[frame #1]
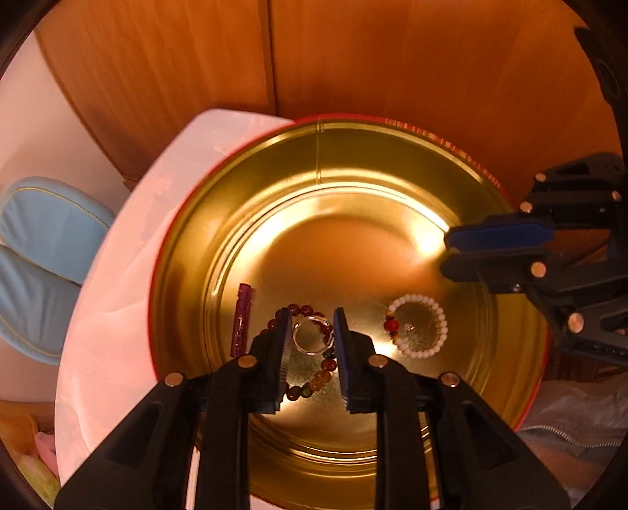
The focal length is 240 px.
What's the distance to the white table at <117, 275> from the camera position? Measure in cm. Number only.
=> 19.4
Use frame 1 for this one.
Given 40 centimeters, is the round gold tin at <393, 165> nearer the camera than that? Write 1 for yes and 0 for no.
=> 1
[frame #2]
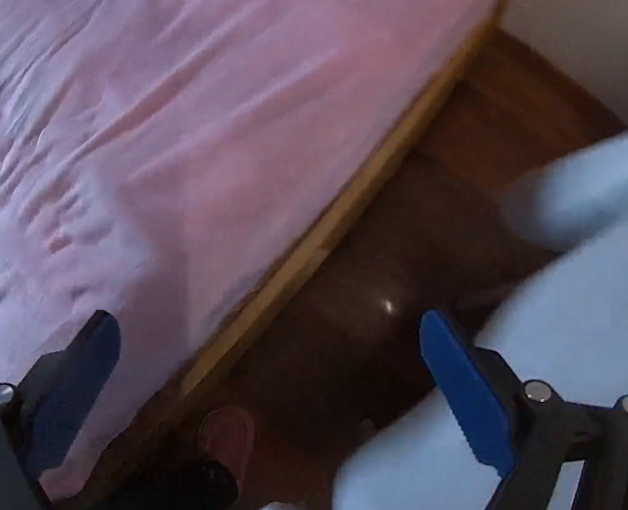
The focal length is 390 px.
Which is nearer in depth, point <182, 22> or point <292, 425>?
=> point <182, 22>
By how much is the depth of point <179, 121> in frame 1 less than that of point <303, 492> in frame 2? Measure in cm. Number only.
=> 38.0
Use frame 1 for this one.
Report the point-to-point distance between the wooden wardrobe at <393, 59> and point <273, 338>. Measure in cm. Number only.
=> 30.7
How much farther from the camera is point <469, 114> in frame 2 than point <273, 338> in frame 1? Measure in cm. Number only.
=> 81.8
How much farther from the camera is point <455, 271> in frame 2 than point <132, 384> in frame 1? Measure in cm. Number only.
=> 68.8
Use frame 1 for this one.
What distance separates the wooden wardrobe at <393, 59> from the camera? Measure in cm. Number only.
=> 20.0
